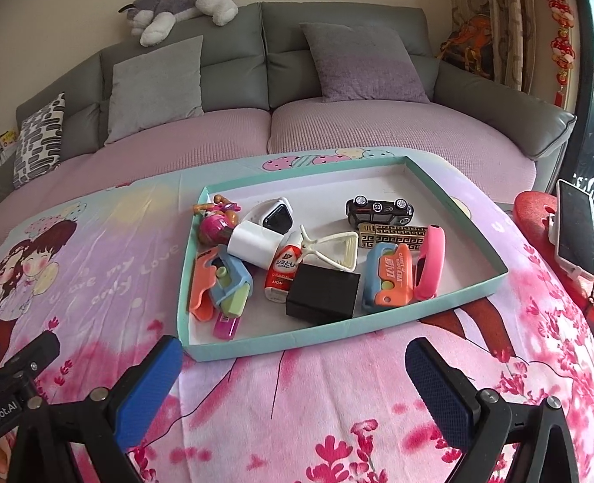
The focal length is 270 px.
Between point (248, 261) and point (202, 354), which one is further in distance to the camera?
point (248, 261)

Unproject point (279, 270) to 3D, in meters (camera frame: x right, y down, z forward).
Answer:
(-0.015, 0.025, 0.228)

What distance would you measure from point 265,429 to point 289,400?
0.089ft

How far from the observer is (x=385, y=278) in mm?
211

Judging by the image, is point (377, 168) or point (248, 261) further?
point (377, 168)

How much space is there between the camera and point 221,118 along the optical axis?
76.6 cm

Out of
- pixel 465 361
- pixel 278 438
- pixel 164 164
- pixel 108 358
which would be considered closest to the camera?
pixel 278 438

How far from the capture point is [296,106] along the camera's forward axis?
820 mm

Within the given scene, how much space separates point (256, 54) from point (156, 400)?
46.62 inches

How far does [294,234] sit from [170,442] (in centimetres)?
21.6

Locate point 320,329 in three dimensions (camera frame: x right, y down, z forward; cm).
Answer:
(1.6, 6.0, 17.8)

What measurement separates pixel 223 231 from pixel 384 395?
0.196 m

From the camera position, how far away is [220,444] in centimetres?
13.6

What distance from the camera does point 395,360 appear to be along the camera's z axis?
17.3cm

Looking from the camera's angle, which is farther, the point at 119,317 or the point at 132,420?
the point at 119,317

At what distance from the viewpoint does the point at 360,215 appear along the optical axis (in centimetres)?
26.9

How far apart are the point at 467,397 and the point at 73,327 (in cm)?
34.6

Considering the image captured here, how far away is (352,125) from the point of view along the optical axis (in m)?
0.582

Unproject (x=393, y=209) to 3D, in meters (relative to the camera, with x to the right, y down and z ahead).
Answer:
(0.100, -0.034, 0.263)

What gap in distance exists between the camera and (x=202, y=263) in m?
0.242

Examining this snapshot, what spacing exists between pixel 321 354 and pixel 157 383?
5.24 inches

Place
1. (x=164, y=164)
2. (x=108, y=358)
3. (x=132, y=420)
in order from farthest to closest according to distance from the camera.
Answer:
(x=164, y=164)
(x=108, y=358)
(x=132, y=420)

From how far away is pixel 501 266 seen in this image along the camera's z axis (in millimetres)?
199
